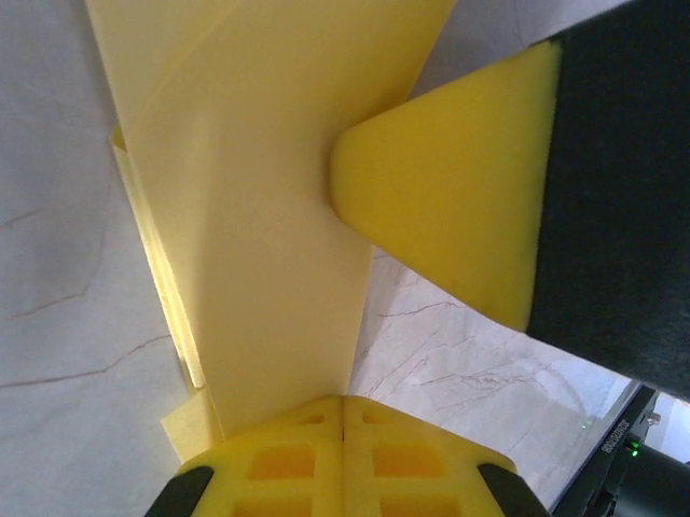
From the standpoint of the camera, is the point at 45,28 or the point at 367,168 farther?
the point at 367,168

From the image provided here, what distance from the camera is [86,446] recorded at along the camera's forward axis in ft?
0.20

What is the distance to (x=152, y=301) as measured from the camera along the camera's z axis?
0.202 ft

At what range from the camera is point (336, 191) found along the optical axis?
73 mm

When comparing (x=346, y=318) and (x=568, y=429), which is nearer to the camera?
(x=346, y=318)

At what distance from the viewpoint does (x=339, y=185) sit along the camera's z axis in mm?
72

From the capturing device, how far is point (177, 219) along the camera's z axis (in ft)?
0.20

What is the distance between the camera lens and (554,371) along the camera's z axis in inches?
7.69

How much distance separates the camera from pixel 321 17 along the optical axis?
0.07 meters

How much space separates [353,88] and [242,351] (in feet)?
0.16

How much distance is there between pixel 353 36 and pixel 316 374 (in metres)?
0.06

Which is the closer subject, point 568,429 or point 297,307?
point 297,307

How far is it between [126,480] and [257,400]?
2.4 cm

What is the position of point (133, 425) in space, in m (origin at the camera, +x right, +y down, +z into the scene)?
(-0.032, 0.026, 0.065)

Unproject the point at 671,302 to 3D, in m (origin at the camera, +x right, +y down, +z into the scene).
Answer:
(0.037, 0.005, 0.047)

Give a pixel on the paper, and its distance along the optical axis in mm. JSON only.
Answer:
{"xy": [270, 194], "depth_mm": 69}

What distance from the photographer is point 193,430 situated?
0.233ft

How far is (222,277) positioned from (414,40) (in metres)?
0.06
